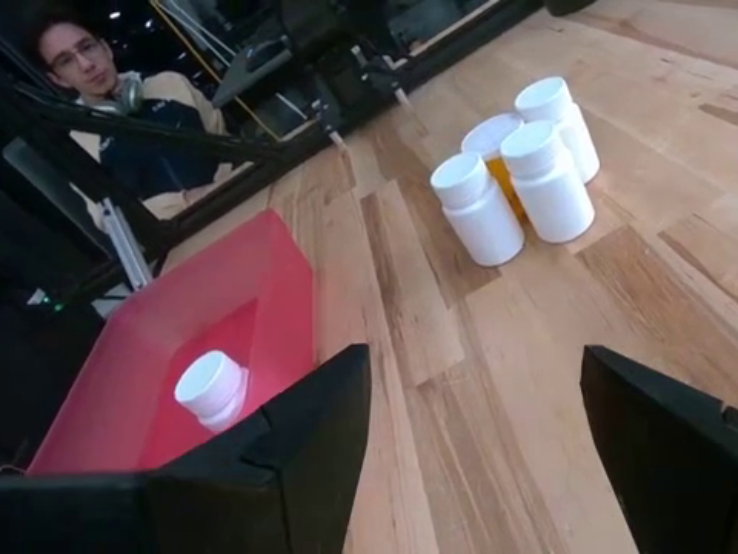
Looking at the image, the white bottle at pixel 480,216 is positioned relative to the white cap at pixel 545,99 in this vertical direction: down.
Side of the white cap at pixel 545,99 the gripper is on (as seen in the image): left
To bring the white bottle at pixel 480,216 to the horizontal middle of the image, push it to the left.
